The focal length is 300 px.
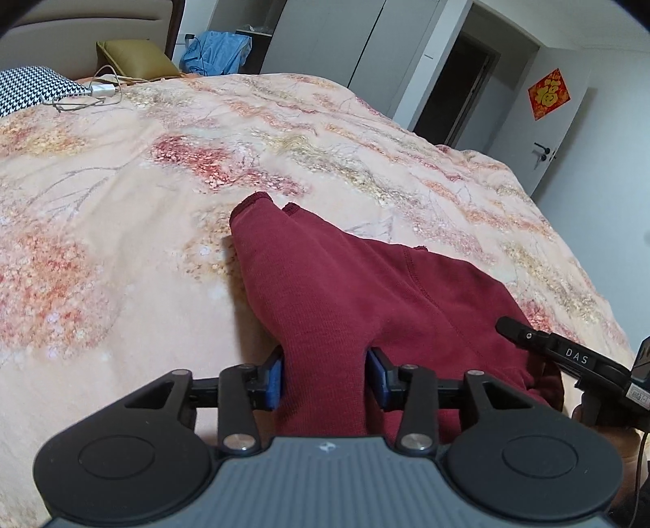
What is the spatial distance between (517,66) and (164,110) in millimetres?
4181

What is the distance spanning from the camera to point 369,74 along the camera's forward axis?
87.14 inches

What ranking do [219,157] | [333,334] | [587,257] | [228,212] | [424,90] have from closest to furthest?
[333,334] → [228,212] → [219,157] → [587,257] → [424,90]

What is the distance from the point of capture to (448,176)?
34.95 inches

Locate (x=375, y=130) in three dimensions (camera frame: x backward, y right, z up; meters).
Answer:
(-1.034, 0.174, 0.569)

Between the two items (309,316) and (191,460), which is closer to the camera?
(191,460)

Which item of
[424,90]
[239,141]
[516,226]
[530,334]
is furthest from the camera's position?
[424,90]

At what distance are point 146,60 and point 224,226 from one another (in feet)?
4.705

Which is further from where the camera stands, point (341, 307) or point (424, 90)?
point (424, 90)

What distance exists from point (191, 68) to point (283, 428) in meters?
2.640

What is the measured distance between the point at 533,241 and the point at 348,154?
539 millimetres

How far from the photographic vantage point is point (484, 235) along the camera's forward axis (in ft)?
1.817

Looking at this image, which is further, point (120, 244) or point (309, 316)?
point (120, 244)

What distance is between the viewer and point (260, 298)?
0.504 feet

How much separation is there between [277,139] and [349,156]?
0.151m

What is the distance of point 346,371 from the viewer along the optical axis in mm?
117

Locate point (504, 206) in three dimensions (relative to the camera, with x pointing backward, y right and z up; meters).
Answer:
(-0.893, 0.602, 0.259)

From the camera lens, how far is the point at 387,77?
2218 millimetres

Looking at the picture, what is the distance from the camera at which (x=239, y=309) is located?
0.656 ft

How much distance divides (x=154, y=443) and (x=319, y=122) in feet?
2.942

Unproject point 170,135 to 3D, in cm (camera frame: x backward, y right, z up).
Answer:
(-39.8, -25.7, 23.6)

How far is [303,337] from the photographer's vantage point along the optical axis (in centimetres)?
12.7

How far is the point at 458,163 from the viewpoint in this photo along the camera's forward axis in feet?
3.893
